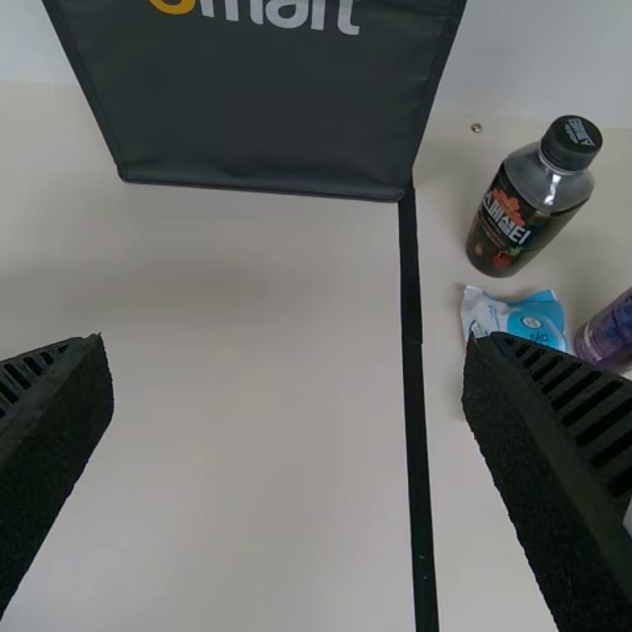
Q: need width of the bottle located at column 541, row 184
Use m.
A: Around 0.070 m.
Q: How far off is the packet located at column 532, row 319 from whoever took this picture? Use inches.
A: Around 16.8 in.
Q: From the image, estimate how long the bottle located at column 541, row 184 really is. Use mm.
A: Around 163 mm.
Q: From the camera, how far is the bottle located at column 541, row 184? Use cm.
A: Around 40.1 cm.
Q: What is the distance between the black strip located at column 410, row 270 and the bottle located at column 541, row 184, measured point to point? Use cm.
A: Around 14.7 cm.
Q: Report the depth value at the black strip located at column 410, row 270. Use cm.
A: Around 50.5 cm.
